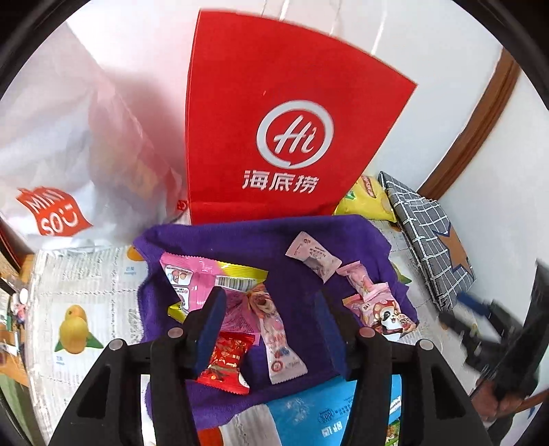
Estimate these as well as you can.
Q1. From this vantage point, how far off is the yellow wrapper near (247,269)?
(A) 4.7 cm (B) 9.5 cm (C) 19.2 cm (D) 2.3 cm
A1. (C) 19.2 cm

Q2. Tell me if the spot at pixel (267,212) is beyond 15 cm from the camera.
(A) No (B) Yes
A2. (B) Yes

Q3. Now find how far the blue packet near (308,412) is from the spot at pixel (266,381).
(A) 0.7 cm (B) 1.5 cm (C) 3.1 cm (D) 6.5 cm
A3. (D) 6.5 cm

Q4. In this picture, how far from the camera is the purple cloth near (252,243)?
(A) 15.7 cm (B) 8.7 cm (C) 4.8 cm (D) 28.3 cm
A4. (D) 28.3 cm

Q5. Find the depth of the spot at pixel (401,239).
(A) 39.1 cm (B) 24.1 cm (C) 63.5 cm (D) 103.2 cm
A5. (A) 39.1 cm

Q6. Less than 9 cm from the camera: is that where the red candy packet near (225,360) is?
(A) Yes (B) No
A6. (B) No

